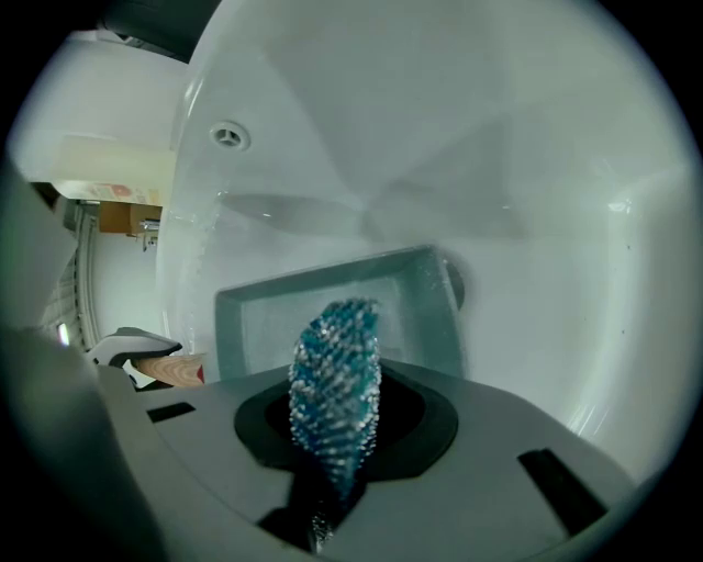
Operator: Estimate the extra distance from the camera to point (377, 225) compared with point (428, 152). (Unit: cm)
Robot: The distance from the camera to point (377, 225) minus the distance to point (428, 152) comes out to 6.8 centimeters.
Operator: Depth-wise, which is further back, point (488, 236) or point (404, 296)?
Robot: Depth comparison of point (488, 236) and point (404, 296): the farther is point (404, 296).
Operator: is the camera less than 8 centimeters away from point (387, 346)
True or false?
Robot: false
Operator: what is distance of point (455, 269) to the camera
(Unit: cm)
Robot: Point (455, 269) lies at roughly 10.9 centimeters from the camera.
